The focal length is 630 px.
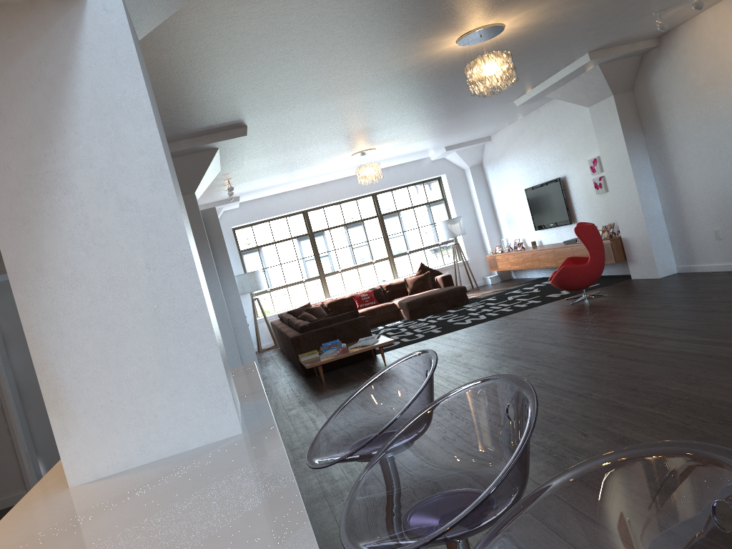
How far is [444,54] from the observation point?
19.8 ft

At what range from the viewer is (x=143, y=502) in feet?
5.81

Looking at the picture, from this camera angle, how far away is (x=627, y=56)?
803 cm

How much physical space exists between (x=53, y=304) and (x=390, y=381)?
118 cm

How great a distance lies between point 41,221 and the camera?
216cm

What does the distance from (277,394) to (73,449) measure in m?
5.51

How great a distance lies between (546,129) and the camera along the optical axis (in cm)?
1082

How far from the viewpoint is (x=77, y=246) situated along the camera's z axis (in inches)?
85.9

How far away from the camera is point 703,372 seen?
169 inches

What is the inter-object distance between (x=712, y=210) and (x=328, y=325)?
197 inches

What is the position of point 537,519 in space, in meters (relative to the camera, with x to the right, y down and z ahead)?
(0.27, 0.38, 0.99)

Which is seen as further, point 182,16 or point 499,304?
point 499,304

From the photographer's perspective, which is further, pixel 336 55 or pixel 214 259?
pixel 214 259

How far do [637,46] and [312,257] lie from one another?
7.63 metres

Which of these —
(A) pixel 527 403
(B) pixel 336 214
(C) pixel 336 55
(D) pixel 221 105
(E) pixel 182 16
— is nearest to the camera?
(A) pixel 527 403

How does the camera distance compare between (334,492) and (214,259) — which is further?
(214,259)

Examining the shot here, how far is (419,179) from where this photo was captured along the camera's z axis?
13.6 meters

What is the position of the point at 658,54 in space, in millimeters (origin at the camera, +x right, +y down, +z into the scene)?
(3651, -2748, 7925)

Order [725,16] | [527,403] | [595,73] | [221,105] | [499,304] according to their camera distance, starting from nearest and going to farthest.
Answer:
[527,403]
[221,105]
[725,16]
[595,73]
[499,304]

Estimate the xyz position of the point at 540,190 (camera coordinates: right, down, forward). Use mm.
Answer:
(3137, -1514, 11426)

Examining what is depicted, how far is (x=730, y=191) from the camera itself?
740cm

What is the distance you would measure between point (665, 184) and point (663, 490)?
8.46 meters

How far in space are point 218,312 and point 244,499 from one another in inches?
233
